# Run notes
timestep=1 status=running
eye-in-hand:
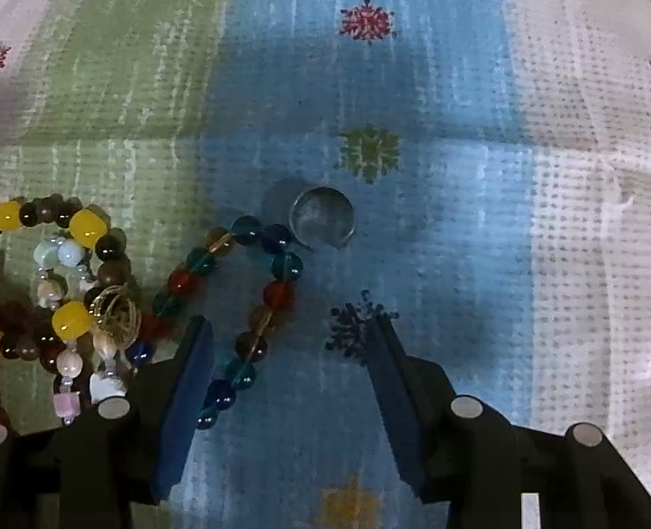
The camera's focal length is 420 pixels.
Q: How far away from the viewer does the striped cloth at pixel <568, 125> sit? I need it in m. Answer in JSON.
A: {"estimate_m": 0.137}
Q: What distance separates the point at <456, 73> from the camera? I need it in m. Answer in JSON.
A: {"estimate_m": 0.141}
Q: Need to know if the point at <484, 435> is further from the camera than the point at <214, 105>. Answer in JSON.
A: {"estimate": false}
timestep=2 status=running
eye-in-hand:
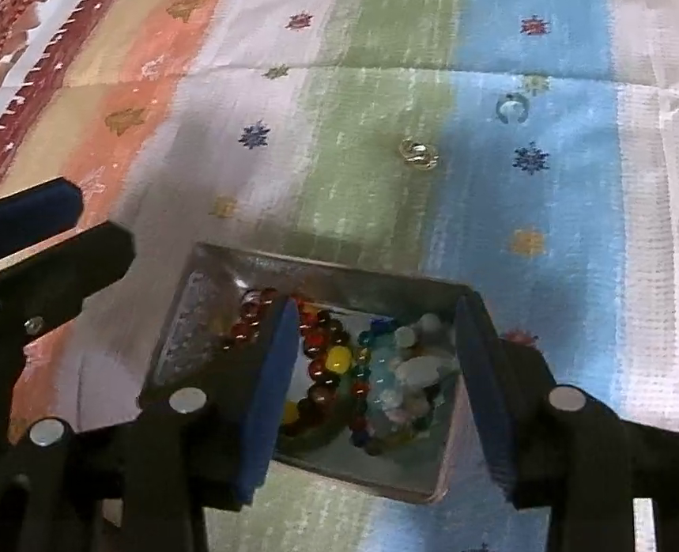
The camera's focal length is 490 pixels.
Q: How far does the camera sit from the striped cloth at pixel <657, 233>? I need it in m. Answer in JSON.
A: {"estimate_m": 0.237}
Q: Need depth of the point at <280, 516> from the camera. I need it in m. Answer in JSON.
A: {"estimate_m": 0.240}
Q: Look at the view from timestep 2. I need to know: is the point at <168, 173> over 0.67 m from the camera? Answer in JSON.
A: {"estimate": false}
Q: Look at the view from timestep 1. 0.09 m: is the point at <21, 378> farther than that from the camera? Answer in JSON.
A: {"estimate": true}
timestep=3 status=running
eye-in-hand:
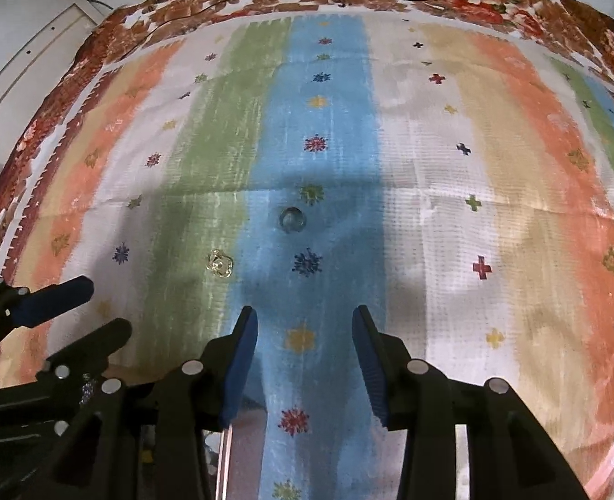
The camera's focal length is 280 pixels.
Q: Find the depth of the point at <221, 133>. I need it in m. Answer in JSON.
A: {"estimate_m": 0.279}
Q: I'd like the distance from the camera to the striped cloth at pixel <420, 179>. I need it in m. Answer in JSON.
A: {"estimate_m": 0.223}
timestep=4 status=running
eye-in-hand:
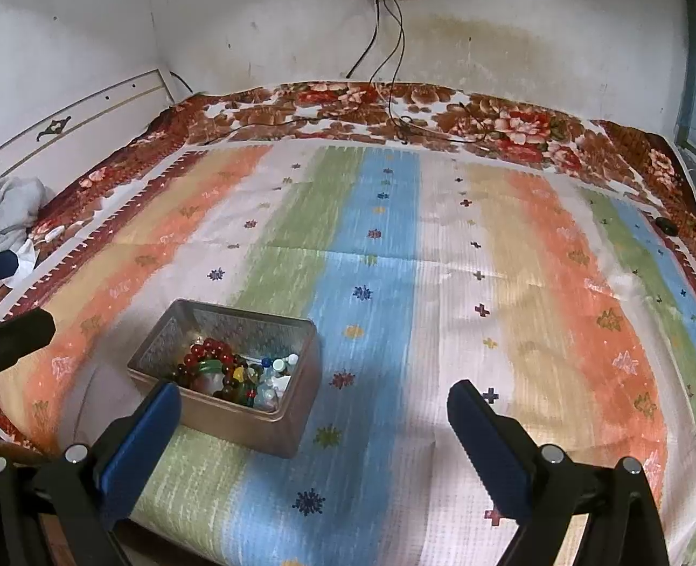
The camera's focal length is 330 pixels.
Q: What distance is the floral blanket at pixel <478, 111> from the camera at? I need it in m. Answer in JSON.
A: {"estimate_m": 0.840}
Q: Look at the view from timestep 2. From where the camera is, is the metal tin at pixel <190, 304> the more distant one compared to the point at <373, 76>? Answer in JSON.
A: {"estimate": false}
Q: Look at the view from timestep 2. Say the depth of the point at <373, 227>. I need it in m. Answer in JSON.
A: {"estimate_m": 0.289}
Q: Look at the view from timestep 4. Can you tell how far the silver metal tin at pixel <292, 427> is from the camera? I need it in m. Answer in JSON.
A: {"estimate_m": 0.222}
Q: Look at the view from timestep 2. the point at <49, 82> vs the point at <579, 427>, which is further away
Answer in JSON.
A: {"estimate": "point at <49, 82>"}
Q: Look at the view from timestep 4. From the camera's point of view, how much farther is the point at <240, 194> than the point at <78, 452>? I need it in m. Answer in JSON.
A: {"estimate_m": 0.511}
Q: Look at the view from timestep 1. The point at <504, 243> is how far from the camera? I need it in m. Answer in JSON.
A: {"estimate_m": 0.132}
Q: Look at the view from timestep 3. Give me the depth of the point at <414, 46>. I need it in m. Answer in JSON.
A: {"estimate_m": 0.310}
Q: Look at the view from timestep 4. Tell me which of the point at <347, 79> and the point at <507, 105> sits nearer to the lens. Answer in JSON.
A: {"estimate": "point at <507, 105>"}
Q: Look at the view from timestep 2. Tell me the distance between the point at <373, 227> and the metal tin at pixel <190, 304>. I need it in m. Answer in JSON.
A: {"estimate_m": 0.116}
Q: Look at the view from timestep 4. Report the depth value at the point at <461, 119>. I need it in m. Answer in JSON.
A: {"estimate_m": 0.841}
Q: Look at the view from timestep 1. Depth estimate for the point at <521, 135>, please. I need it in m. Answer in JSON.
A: {"estimate_m": 0.136}
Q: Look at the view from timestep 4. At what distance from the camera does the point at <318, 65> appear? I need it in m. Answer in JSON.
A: {"estimate_m": 1.002}
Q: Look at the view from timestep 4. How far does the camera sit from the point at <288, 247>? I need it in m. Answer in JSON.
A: {"estimate_m": 0.445}
